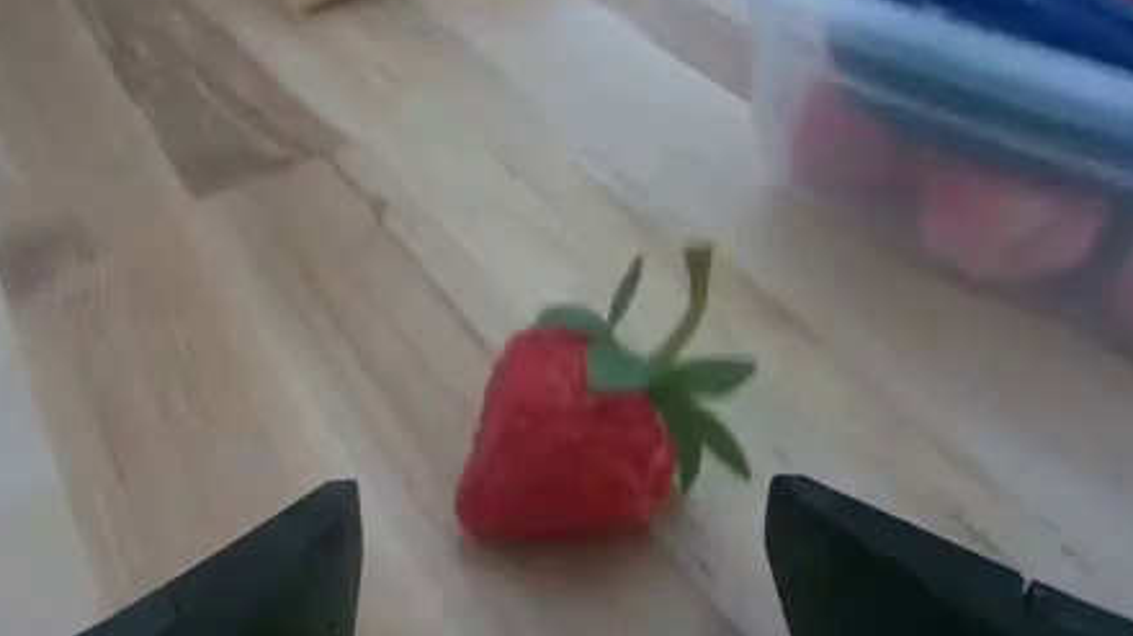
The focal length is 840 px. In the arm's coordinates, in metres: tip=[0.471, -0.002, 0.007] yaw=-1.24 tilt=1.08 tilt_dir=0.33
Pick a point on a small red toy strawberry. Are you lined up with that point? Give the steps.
Small red toy strawberry: pixel (567, 433)
Going straight down, the gripper lands at: (555, 591)
Gap right in the picture ≈ 0.001 m
Gap up in the picture ≈ 0.012 m
Picture right, in the arm's axes = (cos(yaw), sin(yaw)) = (cos(-1.24), sin(-1.24)) = (0.325, -0.946)
Picture up, in the arm's axes = (-sin(yaw), cos(yaw)) = (0.946, 0.325)
Move = gap right × picture right + gap up × picture up = 0.001 × (0.325, -0.946) + 0.012 × (0.946, 0.325) = (0.012, 0.003) m
Target = tip + move = (0.471, -0.002) + (0.012, 0.003) = (0.483, 0.001) m
Length of the move = √(0.012² + 0.003²) = 0.012 m
Lined up (within 0.02 m)? 0.012 < 0.02, so yes
